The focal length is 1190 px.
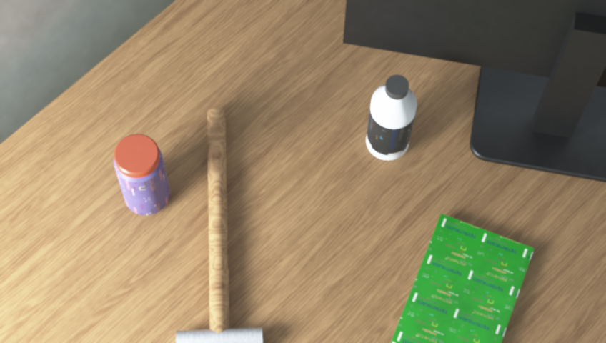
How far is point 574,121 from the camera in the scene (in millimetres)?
1615

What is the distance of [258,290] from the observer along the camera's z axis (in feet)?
5.153

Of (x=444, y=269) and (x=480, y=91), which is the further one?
(x=480, y=91)

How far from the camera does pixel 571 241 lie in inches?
63.22

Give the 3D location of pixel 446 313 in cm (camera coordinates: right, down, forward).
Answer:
(18.7, 18.5, 154.8)

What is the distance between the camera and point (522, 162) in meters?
1.643

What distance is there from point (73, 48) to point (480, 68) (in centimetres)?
60.7

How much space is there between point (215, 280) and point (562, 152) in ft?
1.682

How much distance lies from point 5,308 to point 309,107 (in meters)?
0.499

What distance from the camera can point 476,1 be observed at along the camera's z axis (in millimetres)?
1450

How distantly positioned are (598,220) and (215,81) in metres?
0.569

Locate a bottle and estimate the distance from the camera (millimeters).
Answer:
(391, 118), 1548 millimeters

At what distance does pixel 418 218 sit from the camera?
161.7 centimetres

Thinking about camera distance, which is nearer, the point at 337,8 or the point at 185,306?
the point at 185,306

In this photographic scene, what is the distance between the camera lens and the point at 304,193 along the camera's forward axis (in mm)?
1630

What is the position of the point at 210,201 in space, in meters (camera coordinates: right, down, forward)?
(-0.125, 0.040, 1.601)

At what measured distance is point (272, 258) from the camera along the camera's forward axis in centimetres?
159.0

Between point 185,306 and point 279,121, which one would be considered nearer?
point 185,306
